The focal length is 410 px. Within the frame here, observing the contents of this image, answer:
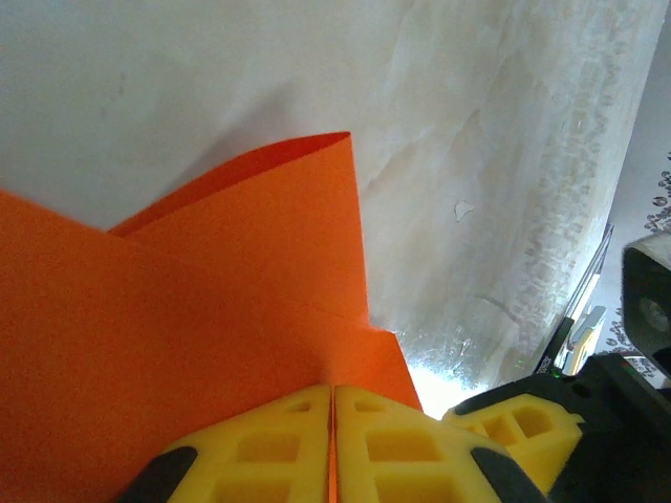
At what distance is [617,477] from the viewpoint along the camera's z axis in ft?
0.460

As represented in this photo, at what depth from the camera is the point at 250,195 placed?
0.201 feet

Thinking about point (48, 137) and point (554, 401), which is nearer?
point (48, 137)

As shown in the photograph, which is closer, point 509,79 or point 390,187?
point 390,187

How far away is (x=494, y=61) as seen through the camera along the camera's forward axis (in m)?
0.121

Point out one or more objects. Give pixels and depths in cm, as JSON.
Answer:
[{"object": "orange sheet", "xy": [211, 315], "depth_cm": 6.3}]

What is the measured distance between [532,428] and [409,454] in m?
0.091

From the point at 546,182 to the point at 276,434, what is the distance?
0.651ft

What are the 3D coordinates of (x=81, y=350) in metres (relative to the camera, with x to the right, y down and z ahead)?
(-0.030, 0.012, 0.049)

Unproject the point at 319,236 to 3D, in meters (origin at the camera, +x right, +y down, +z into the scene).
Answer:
(-0.002, -0.003, 0.075)

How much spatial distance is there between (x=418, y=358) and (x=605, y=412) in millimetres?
65

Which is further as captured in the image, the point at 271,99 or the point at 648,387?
the point at 648,387

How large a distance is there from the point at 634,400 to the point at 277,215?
14.0 centimetres

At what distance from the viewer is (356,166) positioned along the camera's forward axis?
8.4 centimetres

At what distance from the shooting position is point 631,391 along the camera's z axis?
138 mm

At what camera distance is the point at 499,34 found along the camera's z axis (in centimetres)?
11.9

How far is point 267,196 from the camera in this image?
0.064m

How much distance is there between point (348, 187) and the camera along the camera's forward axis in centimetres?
7.7
